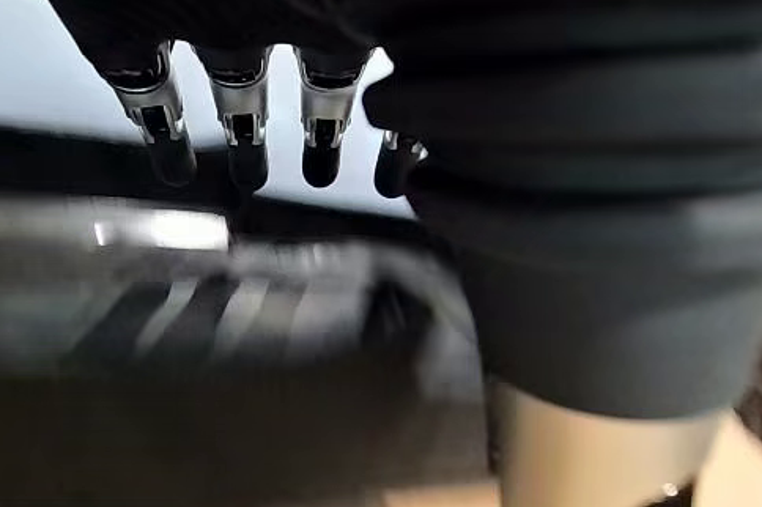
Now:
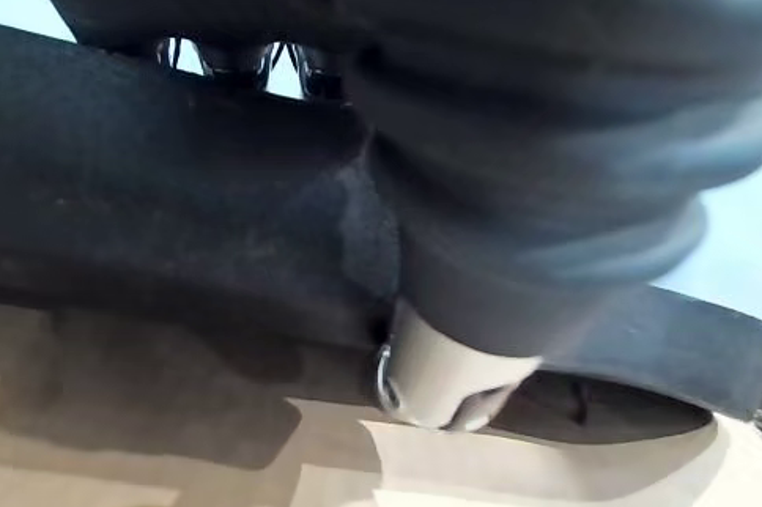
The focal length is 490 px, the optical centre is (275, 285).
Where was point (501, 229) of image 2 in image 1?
on the gripper
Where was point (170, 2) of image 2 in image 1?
on the gripper
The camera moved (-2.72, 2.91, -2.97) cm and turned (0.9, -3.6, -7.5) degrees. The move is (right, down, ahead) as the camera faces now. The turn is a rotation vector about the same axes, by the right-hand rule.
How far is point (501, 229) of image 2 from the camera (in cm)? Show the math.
Match in image 1: it moves with the camera, so can't triangulate
Estimated depth: about 6.0 cm
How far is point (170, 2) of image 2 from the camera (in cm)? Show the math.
Match in image 1: it moves with the camera, so can't triangulate
Estimated depth: about 7.8 cm
